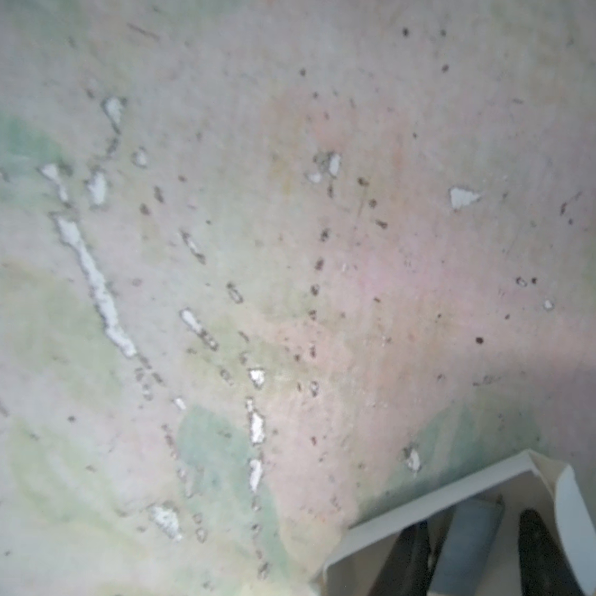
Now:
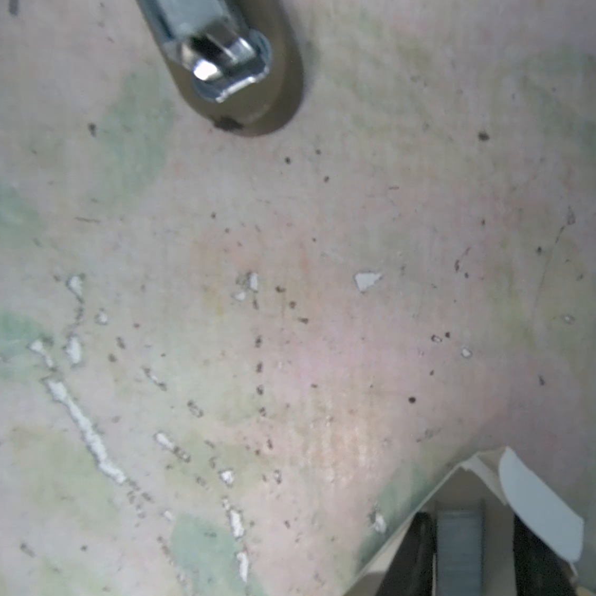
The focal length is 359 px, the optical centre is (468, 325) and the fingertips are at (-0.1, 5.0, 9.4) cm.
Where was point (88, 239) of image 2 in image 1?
[140, 57]
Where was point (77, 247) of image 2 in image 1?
[124, 63]
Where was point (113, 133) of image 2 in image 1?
out of view
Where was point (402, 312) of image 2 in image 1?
[492, 244]
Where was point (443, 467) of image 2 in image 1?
[494, 419]
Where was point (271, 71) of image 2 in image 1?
out of view
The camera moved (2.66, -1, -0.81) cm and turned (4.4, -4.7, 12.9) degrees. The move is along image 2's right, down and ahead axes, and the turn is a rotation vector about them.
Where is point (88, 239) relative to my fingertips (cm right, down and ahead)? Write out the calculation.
In image 1: (140, 57)
Lens distortion: small
With the camera's turn undone = (140, 57) rotated by (-4.4, 4.7, -12.9) degrees = (161, 180)
Shift in x = 161 - 88 = 73 px
Pixels from centre = 161 - 468 = -307 px
Depth = (focal length * move right - pixels from centre * move ahead) / shift = (359 * 2.66 - (-307) * (-0.81)) / 73 = (954.94 - 248.67) / 73 = 706.27 / 73 = 9.7 cm
Right of the camera = (x - centre x) * depth / focal length = (88 - 468) * 9.7 / 359 = -10.3 cm
Down from the camera = (y - centre y) * depth / focal length = (239 - 325) * 9.7 / 359 = -2.3 cm
From the fingertips = (right, down, depth) - fingertips = (-10.3, -2.3, 9.7) - (-0.1, 5.0, 9.4) = (-10.2, -7.3, 0.3) cm
Between the fingers? no
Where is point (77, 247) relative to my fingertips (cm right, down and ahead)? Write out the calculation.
In image 1: (124, 63)
Lens distortion: small
With the camera's turn undone = (124, 63) rotated by (-4.4, 4.7, -12.9) degrees = (149, 189)
Shift in x = 149 - 77 = 72 px
Pixels from centre = 149 - 468 = -319 px
Depth = (focal length * move right - pixels from centre * move ahead) / shift = (359 * 2.66 - (-319) * (-0.81)) / 72 = (954.94 - 258.39) / 72 = 696.55 / 72 = 9.7 cm
Right of the camera = (x - centre x) * depth / focal length = (77 - 468) * 9.7 / 359 = -10.6 cm
Down from the camera = (y - centre y) * depth / focal length = (247 - 325) * 9.7 / 359 = -2.1 cm
From the fingertips = (right, down, depth) - fingertips = (-10.6, -2.1, 9.7) - (-0.1, 5.0, 9.4) = (-10.5, -7.1, 0.3) cm
Between the fingers? no
